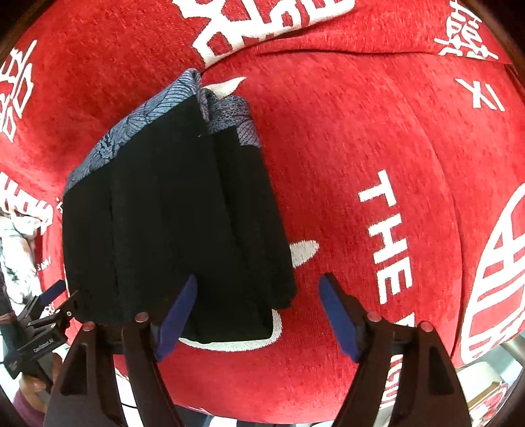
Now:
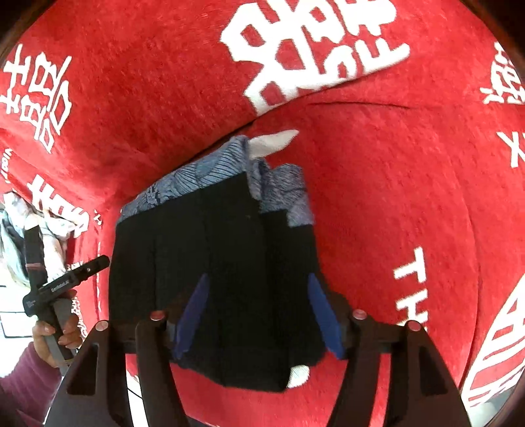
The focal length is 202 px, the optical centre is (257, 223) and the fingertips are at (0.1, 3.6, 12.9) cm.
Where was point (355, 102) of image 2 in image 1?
[302, 50]
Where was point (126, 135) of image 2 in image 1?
[82, 103]
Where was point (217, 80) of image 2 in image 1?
[166, 37]
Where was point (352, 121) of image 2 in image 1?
[300, 64]
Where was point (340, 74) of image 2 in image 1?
[285, 23]
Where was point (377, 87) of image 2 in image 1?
[324, 35]
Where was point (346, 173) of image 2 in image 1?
[295, 107]
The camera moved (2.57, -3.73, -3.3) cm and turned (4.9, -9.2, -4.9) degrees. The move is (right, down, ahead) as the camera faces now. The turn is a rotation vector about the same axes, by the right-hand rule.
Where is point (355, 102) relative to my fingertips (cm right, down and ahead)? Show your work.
Match in image 1: (302, 50)
Lens distortion: too large to triangulate
Depth ~ 19.1 cm
Right of the camera ~ 11.8 cm
Down from the camera ~ -14.5 cm
Offset = (right, down, depth) - fingertips = (11.8, -14.5, 19.1) - (0.1, 3.6, 12.9) = (11.7, -18.1, 6.2) cm
Between the fingers? no
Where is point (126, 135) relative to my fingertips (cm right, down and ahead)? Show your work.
Match in image 1: (82, 103)
Lens distortion: too large to triangulate
Depth ~ 20.8 cm
Right of the camera ~ -17.6 cm
Down from the camera ~ -11.7 cm
Offset = (right, down, depth) - fingertips = (-17.6, -11.7, 20.8) - (0.1, 3.6, 12.9) = (-17.7, -15.3, 7.9) cm
Between the fingers? no
